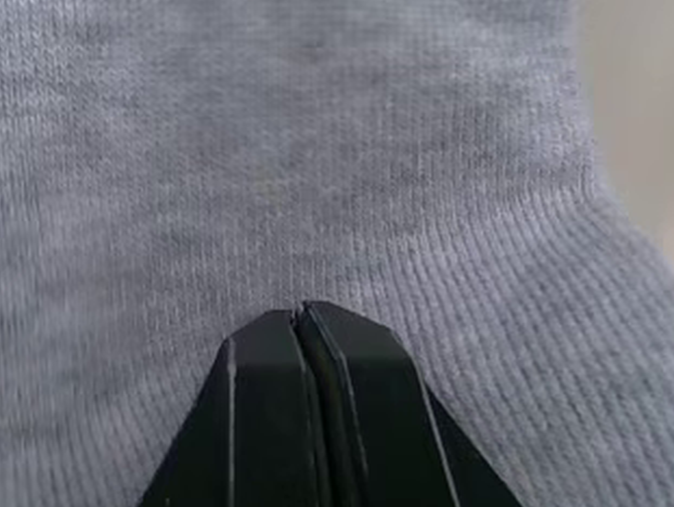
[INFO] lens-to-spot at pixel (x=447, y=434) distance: 7 cm
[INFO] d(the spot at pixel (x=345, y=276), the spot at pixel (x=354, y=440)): 4 cm
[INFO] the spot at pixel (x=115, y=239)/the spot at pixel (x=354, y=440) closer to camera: the spot at pixel (x=354, y=440)
